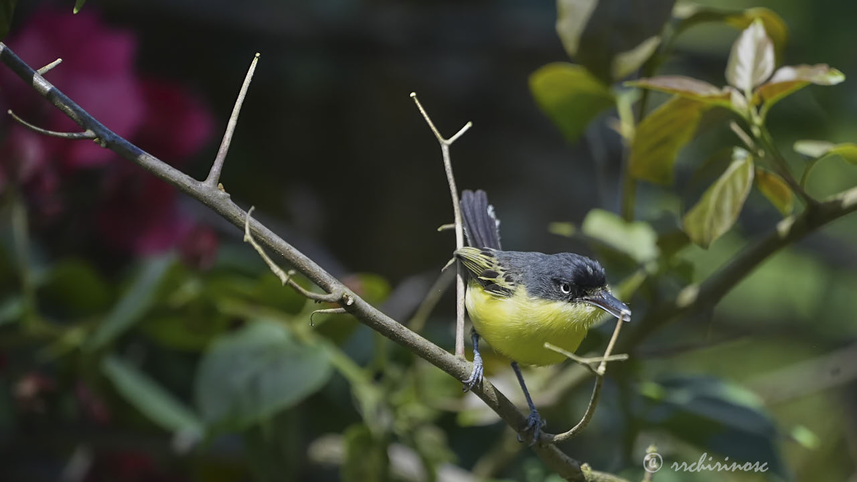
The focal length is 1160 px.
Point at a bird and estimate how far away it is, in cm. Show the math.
Position in the image: (526, 299)
Endpoints: (462, 191), (564, 359)
Size in pixels = sqrt((564 - 462)^2 + (359 - 191)^2) = 197 px
True size: about 8.1 cm
Depth = focal length * true size / size in pixels = 1160 * 8.1 / 197 = 47.7 cm
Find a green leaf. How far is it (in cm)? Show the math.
Position in the image: (256, 375)
Endpoints: (196, 396), (323, 351)
Size in pixels = sqrt((323 - 196)^2 + (396 - 351)^2) = 135 px
True size: about 6.8 cm
Depth = focal length * true size / size in pixels = 1160 * 6.8 / 135 = 58.4 cm
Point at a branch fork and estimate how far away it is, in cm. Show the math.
Position in the image: (456, 215)
Endpoints: (413, 92), (462, 357)
Size in pixels = sqrt((462 - 413)^2 + (357 - 92)^2) = 269 px
True size: about 10.3 cm
Depth = focal length * true size / size in pixels = 1160 * 10.3 / 269 = 44.4 cm
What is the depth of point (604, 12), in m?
0.56
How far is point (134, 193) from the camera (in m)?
0.73
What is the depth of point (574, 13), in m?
0.56
